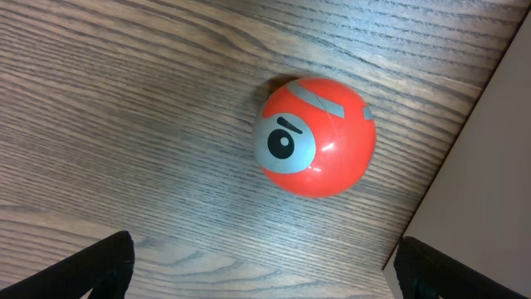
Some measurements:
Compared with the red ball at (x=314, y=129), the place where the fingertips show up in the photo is lower.
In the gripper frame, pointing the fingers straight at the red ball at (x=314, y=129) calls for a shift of 2.0 centimetres right and 3.2 centimetres up.
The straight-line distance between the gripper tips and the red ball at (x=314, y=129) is 4.8 centimetres.
